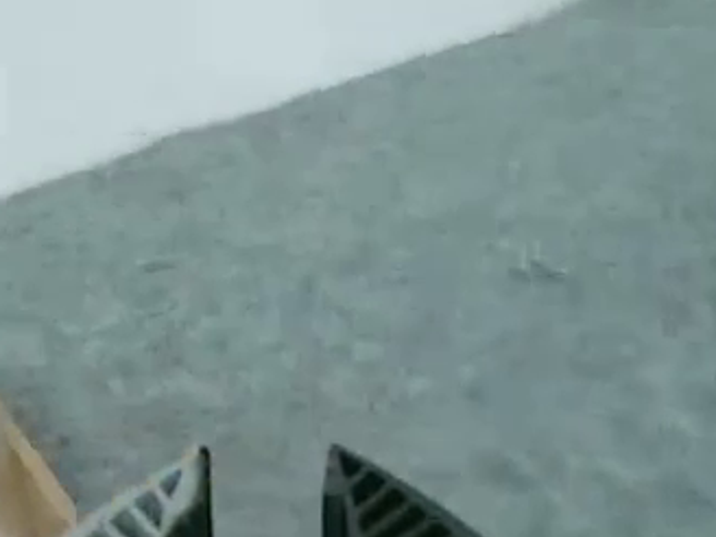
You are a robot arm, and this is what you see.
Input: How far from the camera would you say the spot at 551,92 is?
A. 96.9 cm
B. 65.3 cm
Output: B
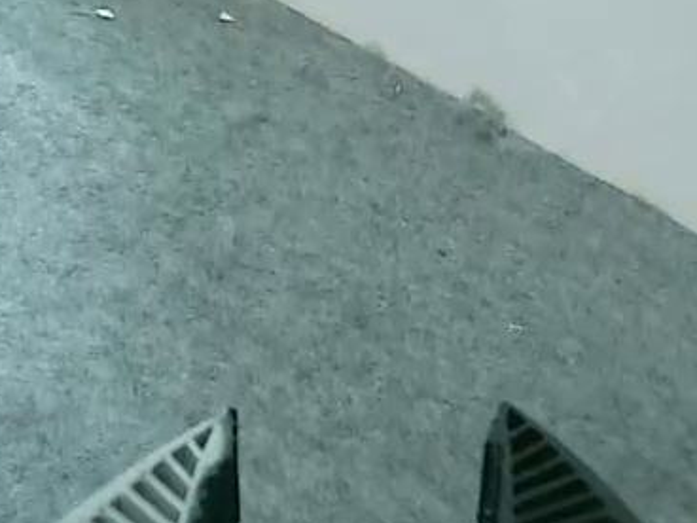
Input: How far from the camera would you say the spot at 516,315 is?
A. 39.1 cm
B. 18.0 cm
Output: A
